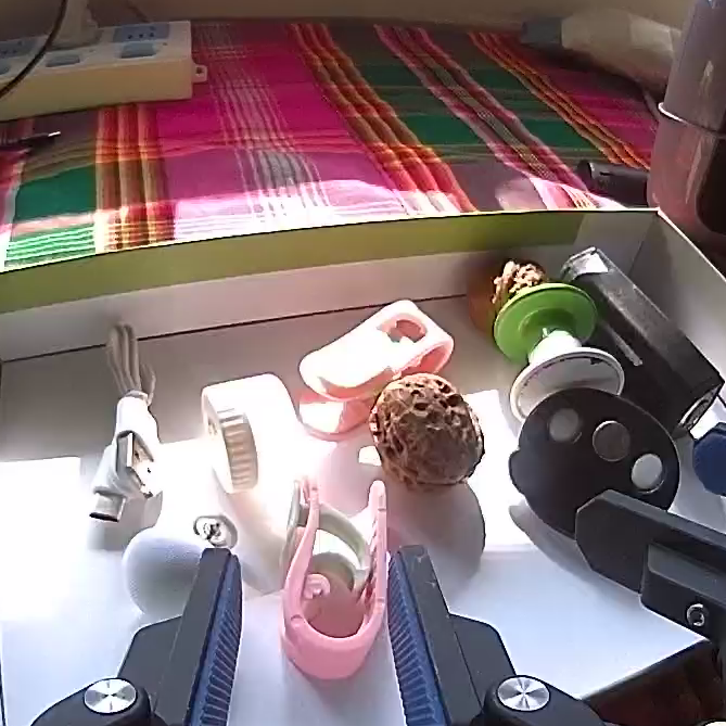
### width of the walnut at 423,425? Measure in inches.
1.0

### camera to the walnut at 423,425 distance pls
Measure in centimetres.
15.9

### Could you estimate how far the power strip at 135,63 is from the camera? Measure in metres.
0.313

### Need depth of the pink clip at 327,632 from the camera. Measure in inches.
5.5

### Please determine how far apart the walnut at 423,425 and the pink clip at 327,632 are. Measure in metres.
0.054

